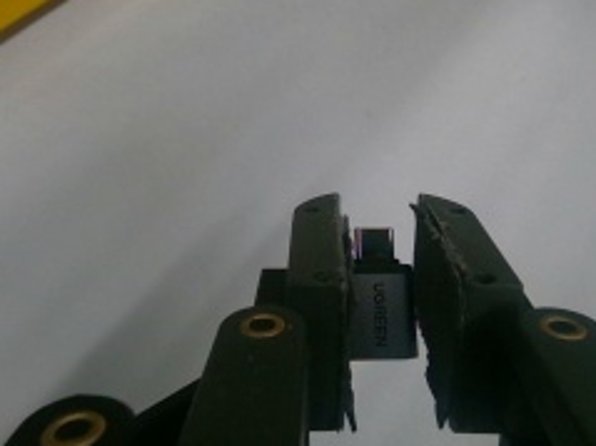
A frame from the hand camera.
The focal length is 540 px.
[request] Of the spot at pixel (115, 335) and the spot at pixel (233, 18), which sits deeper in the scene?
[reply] The spot at pixel (233, 18) is the farther one.
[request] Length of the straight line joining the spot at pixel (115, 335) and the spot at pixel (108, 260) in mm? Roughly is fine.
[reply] About 23 mm.
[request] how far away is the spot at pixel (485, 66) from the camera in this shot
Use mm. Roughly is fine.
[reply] I'd say 227 mm.
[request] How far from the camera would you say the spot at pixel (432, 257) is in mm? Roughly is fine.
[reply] About 90 mm from the camera.
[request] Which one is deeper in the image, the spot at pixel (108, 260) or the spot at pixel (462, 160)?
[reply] the spot at pixel (462, 160)
